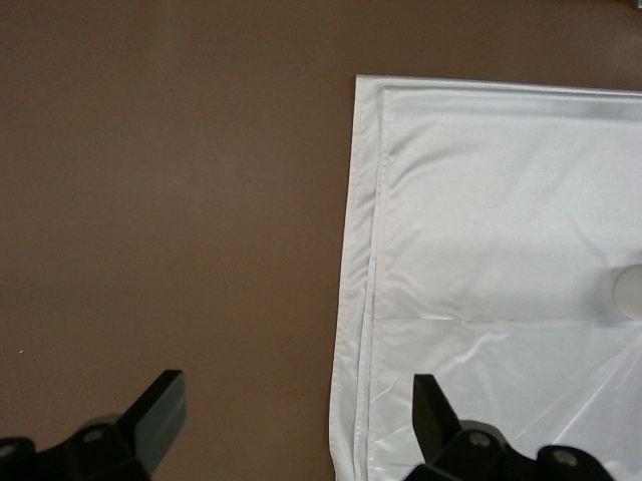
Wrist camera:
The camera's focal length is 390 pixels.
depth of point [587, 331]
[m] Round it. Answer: 0.61 m.
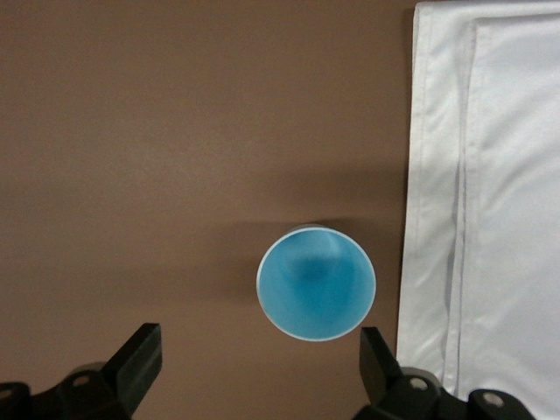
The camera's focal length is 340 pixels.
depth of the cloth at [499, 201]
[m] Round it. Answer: 0.29 m.
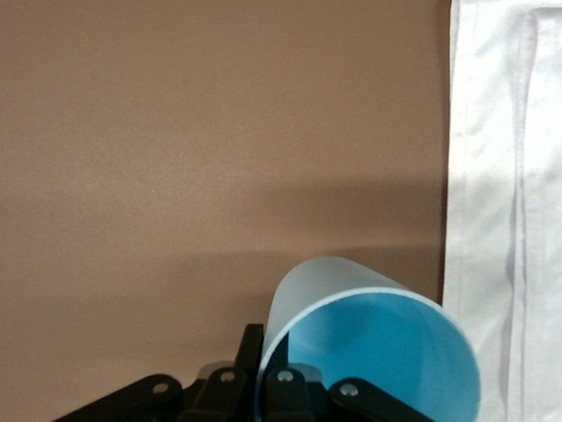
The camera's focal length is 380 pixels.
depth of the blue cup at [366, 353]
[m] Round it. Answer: 0.20 m.
